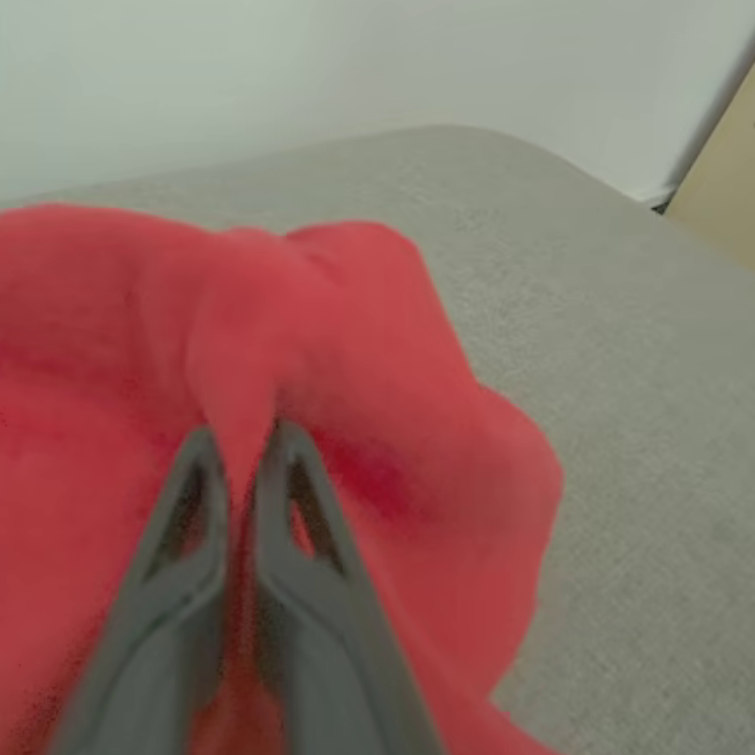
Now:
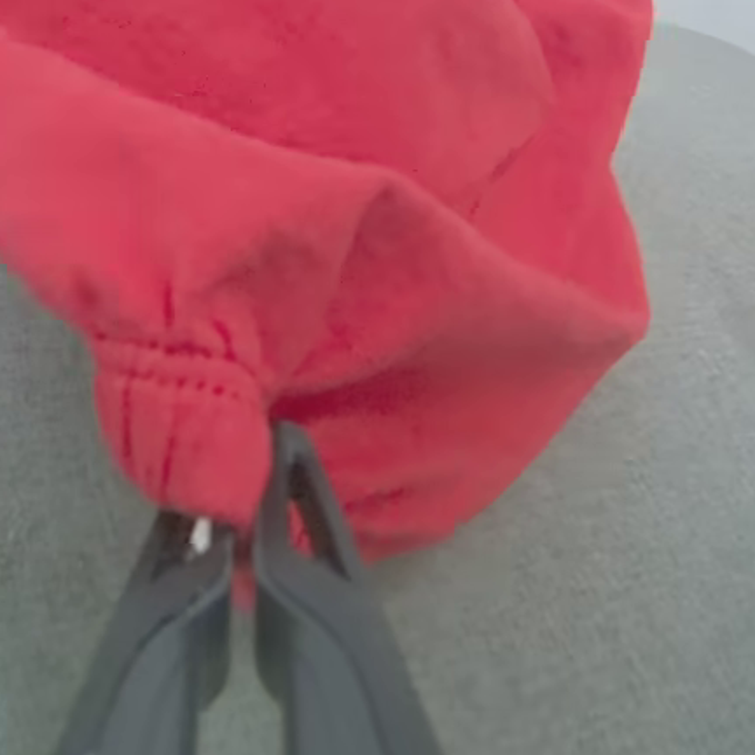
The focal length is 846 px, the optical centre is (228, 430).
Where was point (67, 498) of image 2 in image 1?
out of view
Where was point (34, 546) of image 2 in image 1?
out of view
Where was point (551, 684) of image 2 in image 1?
out of view
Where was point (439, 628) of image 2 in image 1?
out of view
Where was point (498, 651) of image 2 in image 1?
out of view
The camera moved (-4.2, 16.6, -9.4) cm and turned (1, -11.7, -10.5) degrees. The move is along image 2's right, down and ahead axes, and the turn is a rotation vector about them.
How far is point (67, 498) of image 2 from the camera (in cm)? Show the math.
In image 1: out of view, so can't triangulate
Depth ≈ 16.2 cm
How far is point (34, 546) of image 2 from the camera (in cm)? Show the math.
In image 1: out of view, so can't triangulate
Depth ≈ 15.4 cm
